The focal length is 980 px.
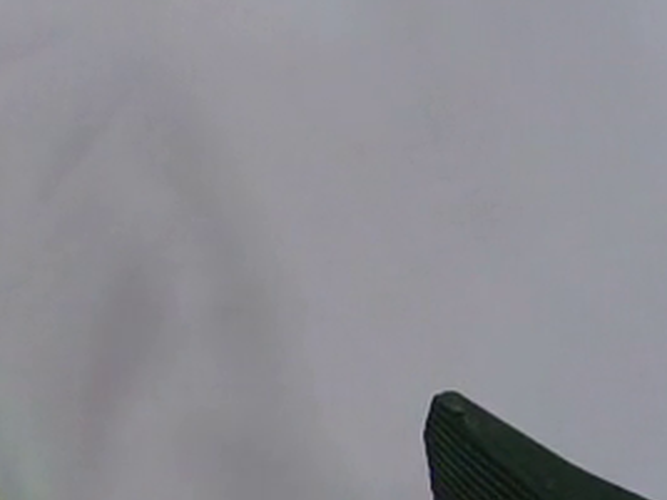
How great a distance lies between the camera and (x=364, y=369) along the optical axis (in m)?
0.27

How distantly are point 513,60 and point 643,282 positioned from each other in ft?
0.23

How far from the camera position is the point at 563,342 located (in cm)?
27.4

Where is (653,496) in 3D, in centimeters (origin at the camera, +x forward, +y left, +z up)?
(27.5, -8.6, -6.7)

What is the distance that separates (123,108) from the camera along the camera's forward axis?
0.26m

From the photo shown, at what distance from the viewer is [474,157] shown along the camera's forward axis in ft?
0.90

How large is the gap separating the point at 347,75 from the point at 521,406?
0.10 meters

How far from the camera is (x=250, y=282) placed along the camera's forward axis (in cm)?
26.5

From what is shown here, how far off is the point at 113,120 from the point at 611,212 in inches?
5.40

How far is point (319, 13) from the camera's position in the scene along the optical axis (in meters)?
0.27

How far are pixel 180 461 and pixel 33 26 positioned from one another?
126 mm

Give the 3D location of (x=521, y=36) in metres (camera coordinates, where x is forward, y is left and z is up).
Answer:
(0.276, -0.050, 0.058)

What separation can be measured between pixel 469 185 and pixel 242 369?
0.259ft

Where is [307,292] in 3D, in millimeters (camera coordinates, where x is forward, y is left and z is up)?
(267, 8, -12)

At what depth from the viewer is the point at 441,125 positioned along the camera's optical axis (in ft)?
0.89

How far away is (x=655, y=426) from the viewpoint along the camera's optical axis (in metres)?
0.28

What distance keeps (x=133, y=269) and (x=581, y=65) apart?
0.13 metres

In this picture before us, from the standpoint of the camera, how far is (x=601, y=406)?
0.27m
